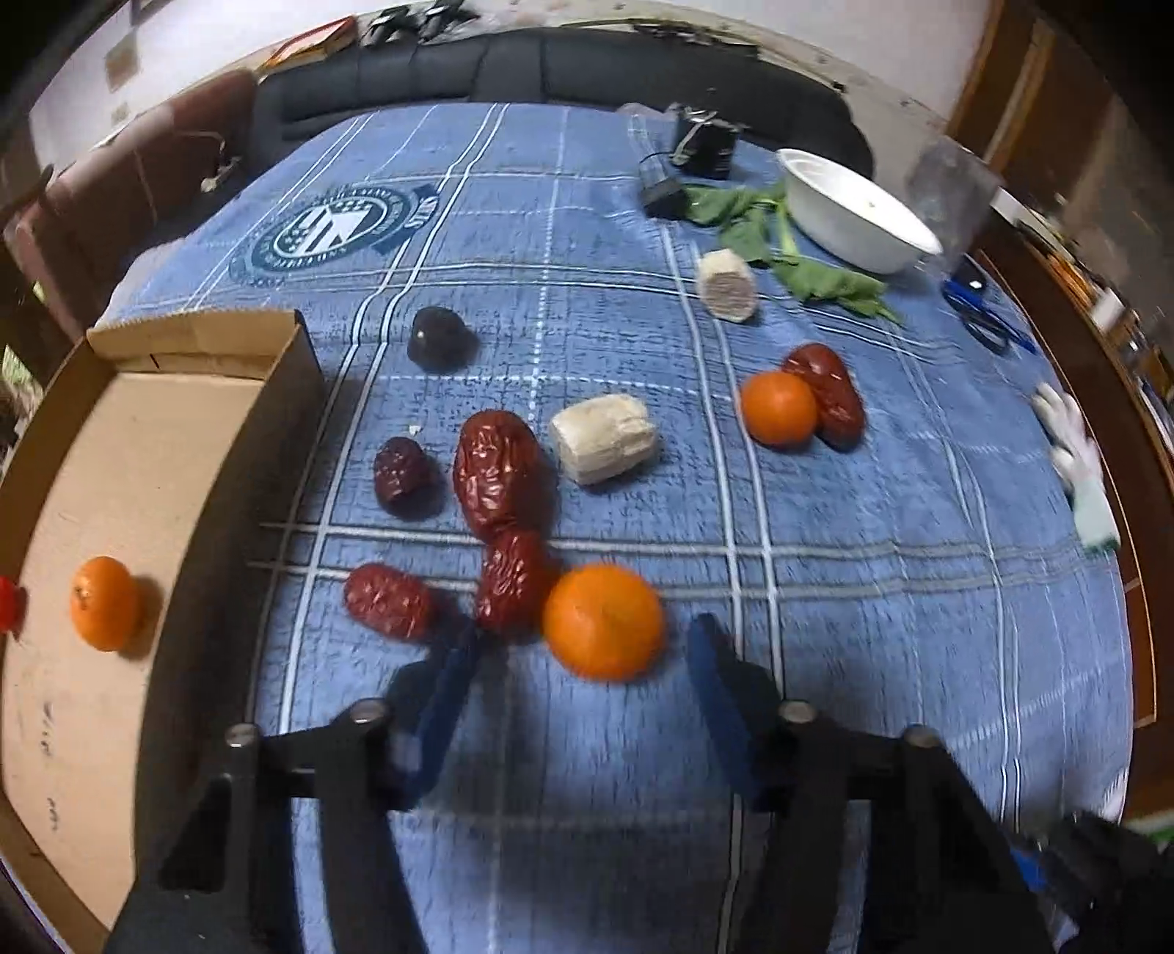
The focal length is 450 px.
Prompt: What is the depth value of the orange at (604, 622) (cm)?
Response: 10.9 cm

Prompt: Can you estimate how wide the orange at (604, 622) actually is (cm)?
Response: 3.4 cm

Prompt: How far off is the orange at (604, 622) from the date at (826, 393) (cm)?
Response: 13.1 cm

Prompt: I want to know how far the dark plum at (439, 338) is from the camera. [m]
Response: 0.162 m

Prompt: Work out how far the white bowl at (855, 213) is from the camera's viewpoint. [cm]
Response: 20.8 cm

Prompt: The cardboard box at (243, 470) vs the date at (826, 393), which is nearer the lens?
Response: the cardboard box

